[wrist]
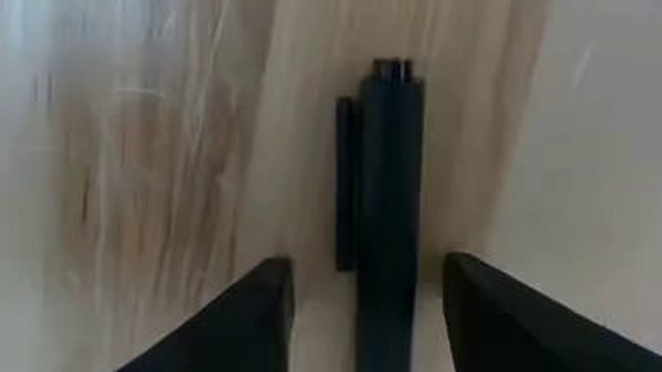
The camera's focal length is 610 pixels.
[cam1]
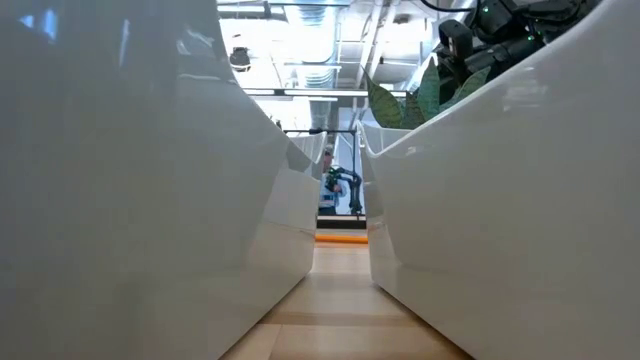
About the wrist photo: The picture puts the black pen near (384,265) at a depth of 102 millimetres.
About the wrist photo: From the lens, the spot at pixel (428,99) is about 101 millimetres away.
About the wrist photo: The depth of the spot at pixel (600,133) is 106 millimetres.
